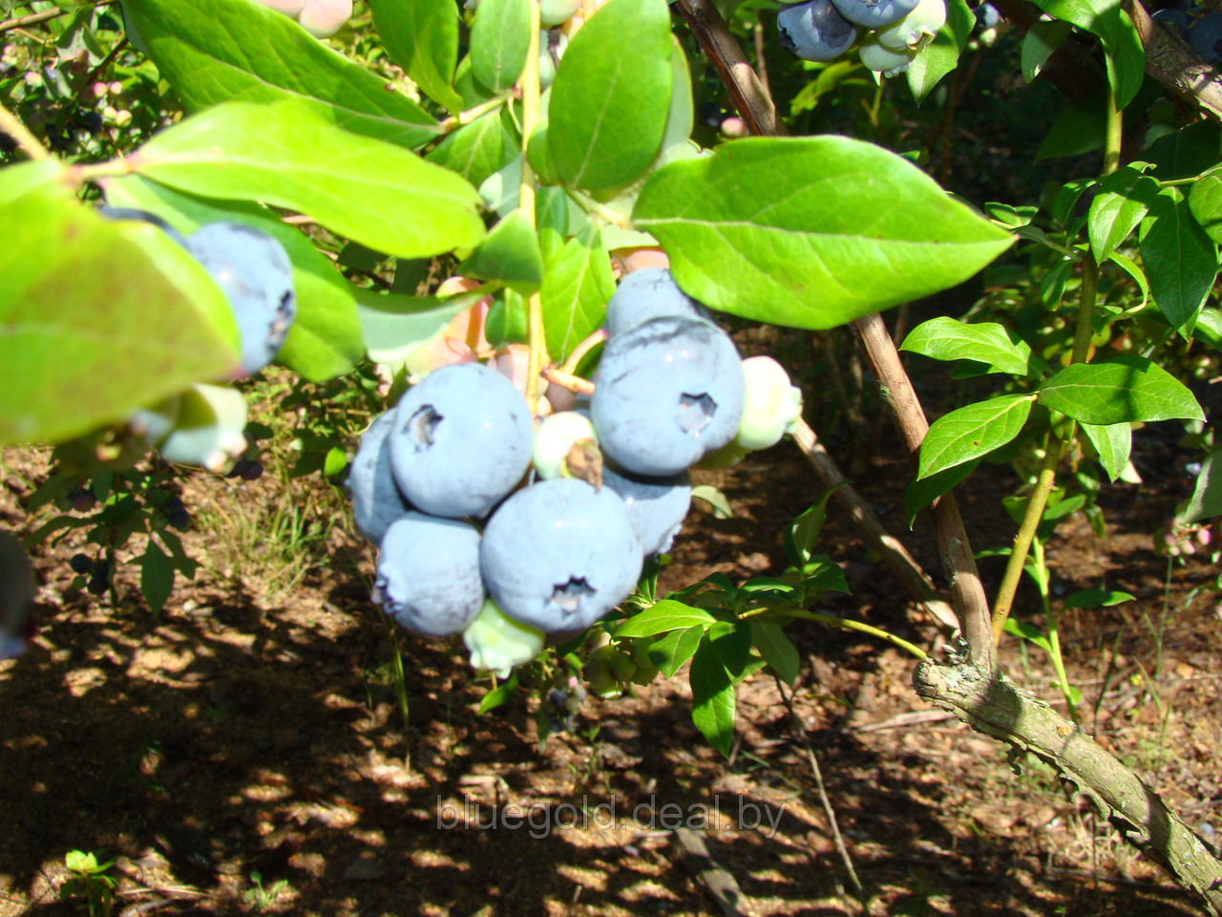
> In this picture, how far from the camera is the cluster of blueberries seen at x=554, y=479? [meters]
The depth is 0.140 m.
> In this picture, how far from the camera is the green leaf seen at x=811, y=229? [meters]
The depth is 0.138 m.
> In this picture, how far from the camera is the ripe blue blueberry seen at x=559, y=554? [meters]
The depth is 0.133 m.
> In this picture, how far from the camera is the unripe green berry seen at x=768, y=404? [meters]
The depth is 0.150 m.
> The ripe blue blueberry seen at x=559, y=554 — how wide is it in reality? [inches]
roughly 0.7 in
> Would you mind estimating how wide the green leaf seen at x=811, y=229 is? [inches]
Roughly 0.8 in.
